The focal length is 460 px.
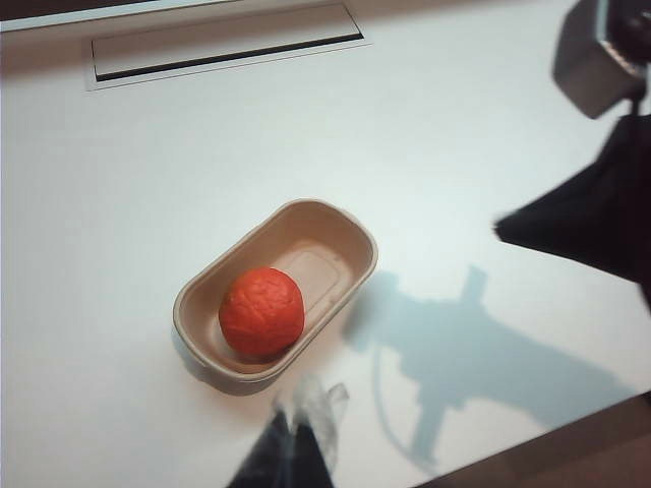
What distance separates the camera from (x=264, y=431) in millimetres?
385

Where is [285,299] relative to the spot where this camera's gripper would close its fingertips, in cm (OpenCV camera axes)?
(-3.0, 0.6, 27.9)

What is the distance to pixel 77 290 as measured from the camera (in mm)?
445

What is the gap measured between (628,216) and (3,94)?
0.69m

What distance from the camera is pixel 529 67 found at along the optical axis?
0.67 metres

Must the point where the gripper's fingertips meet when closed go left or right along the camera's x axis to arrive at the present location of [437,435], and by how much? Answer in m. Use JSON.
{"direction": "right", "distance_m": 0.096}

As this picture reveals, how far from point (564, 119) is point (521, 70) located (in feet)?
0.34

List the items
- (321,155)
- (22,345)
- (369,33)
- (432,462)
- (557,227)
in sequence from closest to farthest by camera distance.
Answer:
(557,227) < (432,462) < (22,345) < (321,155) < (369,33)

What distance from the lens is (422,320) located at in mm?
446

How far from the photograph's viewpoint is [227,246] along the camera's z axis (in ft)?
1.57

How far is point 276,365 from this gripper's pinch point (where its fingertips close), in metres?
0.28

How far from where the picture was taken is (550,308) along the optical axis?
1.509 feet

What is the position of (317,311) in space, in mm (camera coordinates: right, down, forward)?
(-16, 64, 443)

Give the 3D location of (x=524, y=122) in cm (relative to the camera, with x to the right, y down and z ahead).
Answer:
(24.7, -16.0, 60.3)

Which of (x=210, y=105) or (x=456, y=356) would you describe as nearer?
(x=456, y=356)

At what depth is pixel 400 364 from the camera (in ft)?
1.38

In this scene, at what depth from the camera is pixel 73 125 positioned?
1.842ft

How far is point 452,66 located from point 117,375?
0.57 meters

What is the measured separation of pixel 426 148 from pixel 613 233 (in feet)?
1.20

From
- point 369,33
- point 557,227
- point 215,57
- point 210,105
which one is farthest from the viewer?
point 369,33

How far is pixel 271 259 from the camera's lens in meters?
0.46

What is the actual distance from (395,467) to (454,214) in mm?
271

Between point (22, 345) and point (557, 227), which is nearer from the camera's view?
point (557, 227)

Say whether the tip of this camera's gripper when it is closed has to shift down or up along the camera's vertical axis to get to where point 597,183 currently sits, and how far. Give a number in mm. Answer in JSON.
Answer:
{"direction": "up", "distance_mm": 69}

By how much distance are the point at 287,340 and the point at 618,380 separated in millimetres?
306

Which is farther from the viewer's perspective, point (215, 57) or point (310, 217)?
point (215, 57)

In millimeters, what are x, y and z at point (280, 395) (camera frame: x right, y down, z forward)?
(-47, 131, 401)
